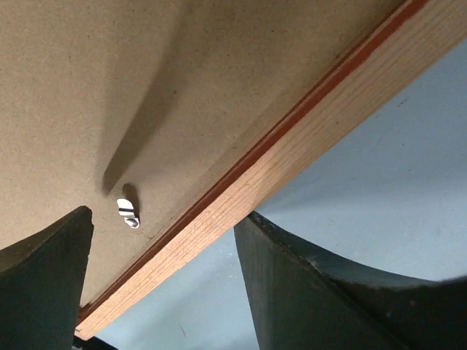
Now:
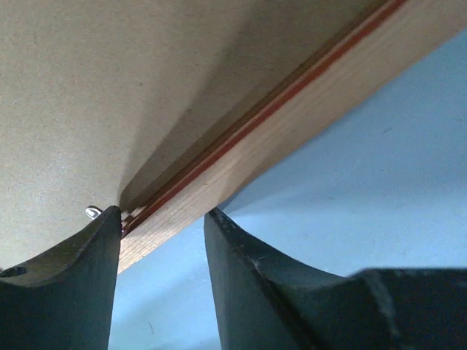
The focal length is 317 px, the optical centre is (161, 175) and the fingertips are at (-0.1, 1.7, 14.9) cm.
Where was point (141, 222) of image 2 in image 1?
[183, 227]
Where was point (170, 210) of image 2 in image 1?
[211, 213]
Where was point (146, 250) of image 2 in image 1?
[189, 256]
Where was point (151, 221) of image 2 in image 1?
[193, 226]
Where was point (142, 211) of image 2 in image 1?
[183, 216]
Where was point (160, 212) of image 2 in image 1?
[202, 217]
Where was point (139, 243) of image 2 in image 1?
[181, 249]
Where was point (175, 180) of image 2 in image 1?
[214, 183]
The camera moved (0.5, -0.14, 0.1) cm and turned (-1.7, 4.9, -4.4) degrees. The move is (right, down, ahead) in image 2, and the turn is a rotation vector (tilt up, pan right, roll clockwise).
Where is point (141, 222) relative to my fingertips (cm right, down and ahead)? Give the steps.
Same point in image 1: (183, 227)
Lens distortion: small
With the camera's turn undone = (183, 227) rotated by (1.7, -4.9, 4.4) degrees = (152, 218)
Parallax in x = 152 - 141 = 11 px
Pixels from centre = 152 - 161 = -9 px
Depth = (focal length * move right - pixels from centre * move ahead) / parallax = (317 * 0.5 - (-9) * 0.1) / 11 = (158.5 - (-0.9)) / 11 = 159.4 / 11 = 14.5 cm
Right of the camera = (x - centre x) * depth / focal length = (141 - 161) * 14.5 / 317 = -0.9 cm
Down from the camera = (y - centre y) * depth / focal length = (222 - 175) * 14.5 / 317 = 2.1 cm
From the fingertips = (right, down, depth) - fingertips = (-0.9, 2.1, 14.5) - (-0.1, 1.7, 14.9) = (-0.8, 0.4, -0.4) cm
Between the fingers? yes
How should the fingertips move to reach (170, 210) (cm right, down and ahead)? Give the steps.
Same point in image 1: (211, 213)
Lens distortion: small
With the camera's turn undone = (211, 213) rotated by (1.7, -4.9, 4.4) degrees = (181, 206)
Parallax in x = 181 - 170 = 11 px
Pixels from centre = 181 - 161 = 20 px
Depth = (focal length * move right - pixels from centre * move ahead) / parallax = (317 * 0.5 - 20 * 0.1) / 11 = (158.5 - 2) / 11 = 156.5 / 11 = 14.2 cm
Right of the camera = (x - centre x) * depth / focal length = (170 - 161) * 14.2 / 317 = 0.4 cm
Down from the camera = (y - centre y) * depth / focal length = (210 - 175) * 14.2 / 317 = 1.6 cm
From the fingertips = (right, down, depth) - fingertips = (0.4, 1.6, 14.2) - (-0.1, 1.7, 14.9) = (0.5, -0.1, -0.7) cm
Between the fingers? yes
